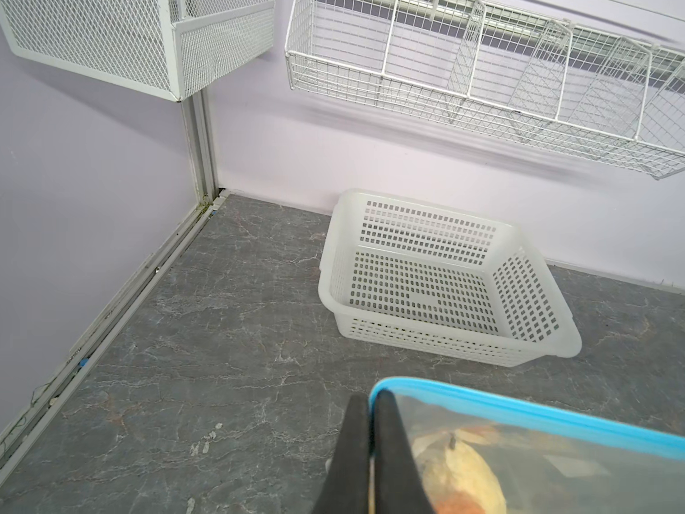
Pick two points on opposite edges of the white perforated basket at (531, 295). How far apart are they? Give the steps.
Real size ≈ 35.5 cm
Opposite edges: (321, 257), (566, 303)
Apparent size = √((566 - 321)² + (303 - 257)²) = 249 px
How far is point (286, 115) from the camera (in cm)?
57.8
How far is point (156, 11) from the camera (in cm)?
23.3
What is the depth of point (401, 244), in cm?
59.1
